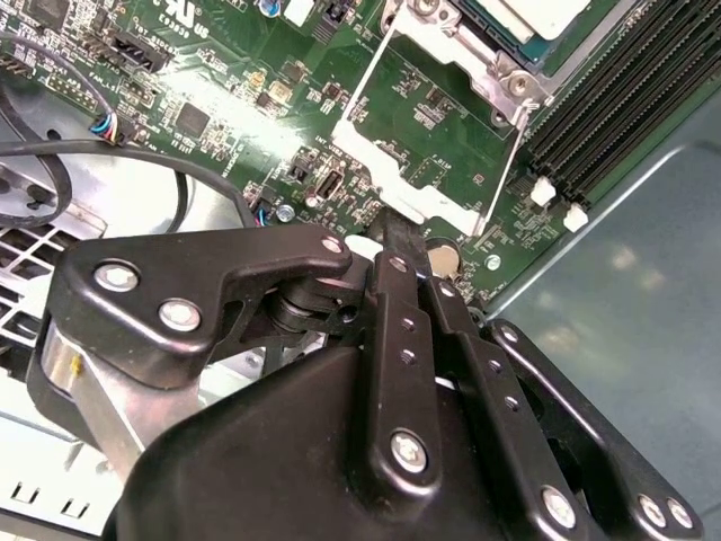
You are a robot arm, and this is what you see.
Work out how far the surface at (210,148) is from the surface at (338,386). No need to be exact. approx 6 inches
What's farther from the viewpoint: the surface at (454,211) or the surface at (210,148)? The surface at (210,148) is more distant.
Tell me the distance between the surface at (36,275) and the surface at (363,112). No need to be exact. My estimate is 6 inches.
Depth order question: does the surface at (36,275) come after the surface at (338,386) going away from the camera? Yep.
What distance is the surface at (363,112) from the camera at? No need to be exact. Close to 7 inches.
The surface at (215,382) is how far from the surface at (454,211)? No need to be exact. I'd say 4 inches.
What's the depth of the surface at (215,382) in this frame? No need to be exact. Looks like 6 inches.
